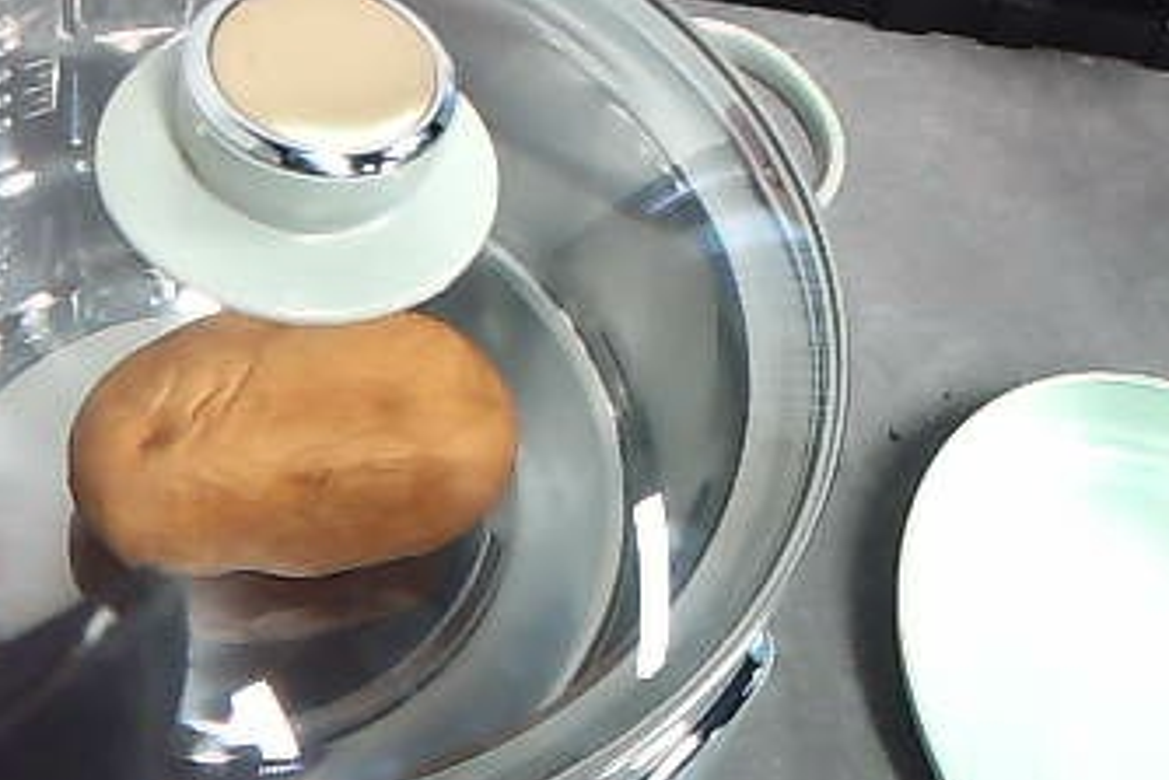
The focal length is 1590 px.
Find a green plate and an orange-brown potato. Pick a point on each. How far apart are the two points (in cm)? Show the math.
Green plate: at (1128, 561), depth ≈ 51.8 cm
Orange-brown potato: at (250, 445), depth ≈ 33.9 cm
Offset in the image plane ≈ 23.3 cm
Depth offset = 51.8 - 33.9 = 17.9 cm
Distance = sqrt(offset in the image plane^2 + depth offset^2) = sqrt(23.3^2 + 17.9^2) = 29.4 cm
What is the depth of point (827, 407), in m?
0.34
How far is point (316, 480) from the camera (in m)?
0.34
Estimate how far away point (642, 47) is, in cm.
39.4
